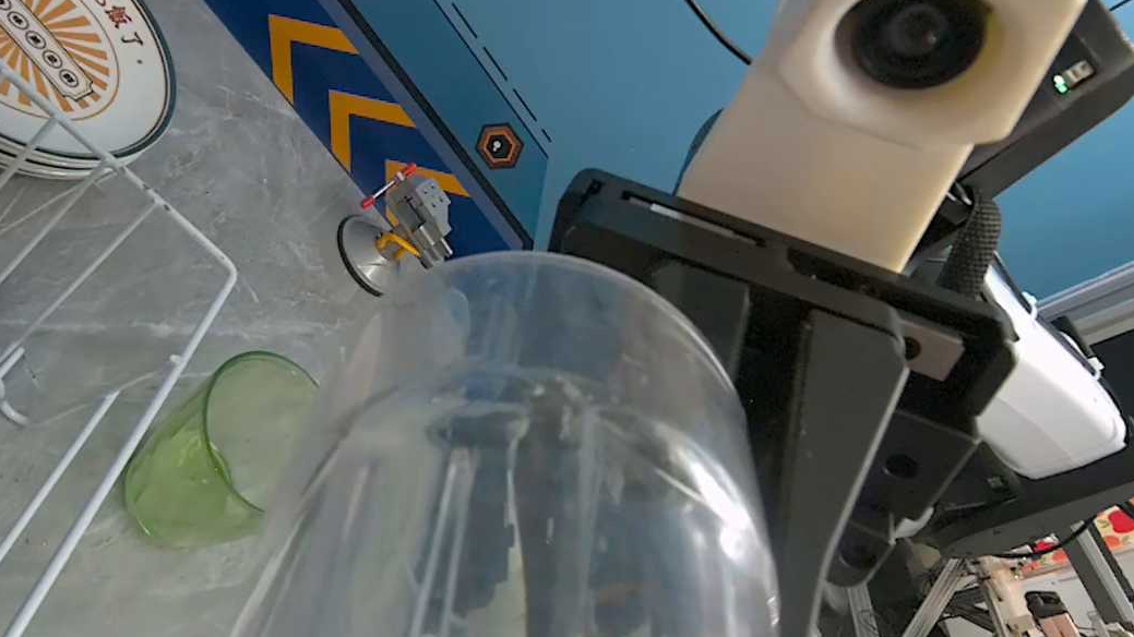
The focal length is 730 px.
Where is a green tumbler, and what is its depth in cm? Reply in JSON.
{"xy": [204, 471], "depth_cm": 33.9}
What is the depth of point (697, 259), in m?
0.156
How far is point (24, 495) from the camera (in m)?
0.354
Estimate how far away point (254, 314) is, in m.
0.519
